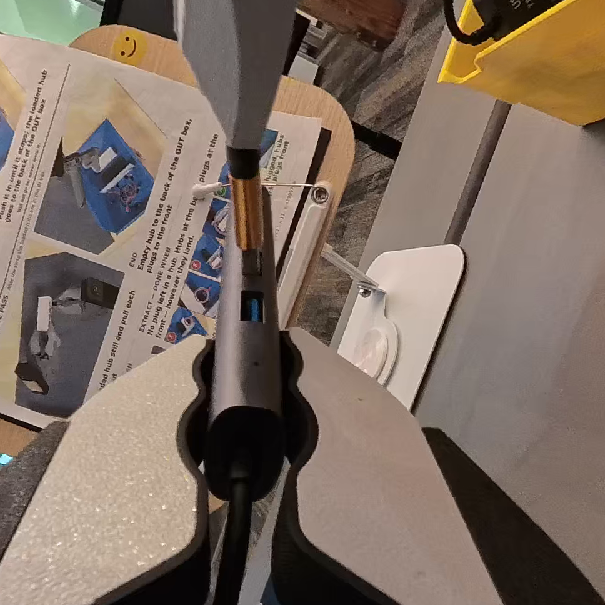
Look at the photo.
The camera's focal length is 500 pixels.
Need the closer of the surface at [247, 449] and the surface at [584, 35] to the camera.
The surface at [247, 449]
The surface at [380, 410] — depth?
Approx. 99 millimetres
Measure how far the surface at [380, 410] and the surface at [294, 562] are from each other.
Approx. 39 millimetres
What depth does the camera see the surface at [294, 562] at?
Approx. 66 millimetres
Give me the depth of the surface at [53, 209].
Approx. 381 millimetres
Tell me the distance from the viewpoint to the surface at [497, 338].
Approx. 363 millimetres
